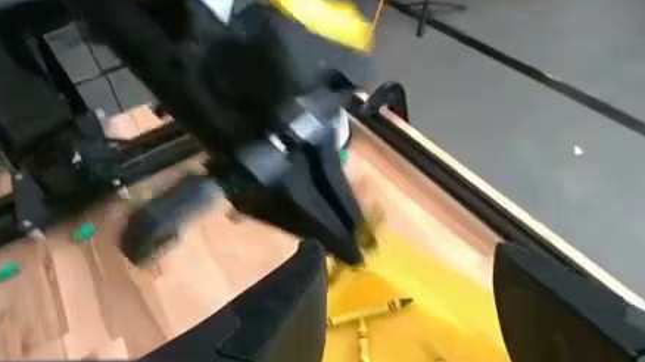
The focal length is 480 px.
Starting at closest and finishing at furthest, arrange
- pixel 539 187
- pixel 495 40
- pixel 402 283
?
pixel 402 283, pixel 539 187, pixel 495 40

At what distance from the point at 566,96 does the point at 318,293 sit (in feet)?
7.004

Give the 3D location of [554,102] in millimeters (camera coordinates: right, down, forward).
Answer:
(973, -331, 1908)

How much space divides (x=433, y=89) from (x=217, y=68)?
6.486ft

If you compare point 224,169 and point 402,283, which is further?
point 402,283

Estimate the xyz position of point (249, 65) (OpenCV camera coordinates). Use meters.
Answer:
(-0.034, -0.056, 0.234)

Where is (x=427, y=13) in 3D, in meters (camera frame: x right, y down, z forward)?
(0.593, -0.939, 2.627)

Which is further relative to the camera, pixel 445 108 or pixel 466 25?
pixel 466 25

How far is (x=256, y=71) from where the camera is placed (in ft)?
0.768

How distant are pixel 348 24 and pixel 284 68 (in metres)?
0.056

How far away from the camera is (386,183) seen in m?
0.564

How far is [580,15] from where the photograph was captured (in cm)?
236.4

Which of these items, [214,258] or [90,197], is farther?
[90,197]

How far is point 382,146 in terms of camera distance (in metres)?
0.614

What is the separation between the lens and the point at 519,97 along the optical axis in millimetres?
1963

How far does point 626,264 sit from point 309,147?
1.418m

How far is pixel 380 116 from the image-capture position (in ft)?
2.075

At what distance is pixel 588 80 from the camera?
1.974m

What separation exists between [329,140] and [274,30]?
79mm

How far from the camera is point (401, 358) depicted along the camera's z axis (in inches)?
16.07

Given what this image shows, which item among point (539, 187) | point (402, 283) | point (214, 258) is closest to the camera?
point (402, 283)

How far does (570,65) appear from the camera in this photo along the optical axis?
2.075 meters

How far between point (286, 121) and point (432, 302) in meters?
0.260
